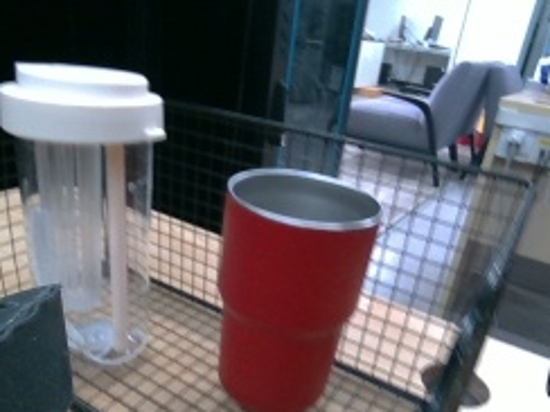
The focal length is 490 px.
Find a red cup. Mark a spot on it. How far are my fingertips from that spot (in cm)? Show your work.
Where the fingertips would meet: pixel (306, 298), depth ≈ 11.2 cm
Red cup: pixel (298, 291), depth ≈ 24.5 cm
Forward = object depth − fingertip depth = 24.5 − 11.2 = 13.3 cm
Right of the fingertips ≈ 0.7 cm
Down from the fingertips ≈ 0.4 cm
Distance = √(forward² + right² + down²) = √(13.3² + 0.7² + 0.4²) = 13.3 cm
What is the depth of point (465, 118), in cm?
332.0
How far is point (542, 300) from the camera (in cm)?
187.6
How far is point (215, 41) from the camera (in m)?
1.34
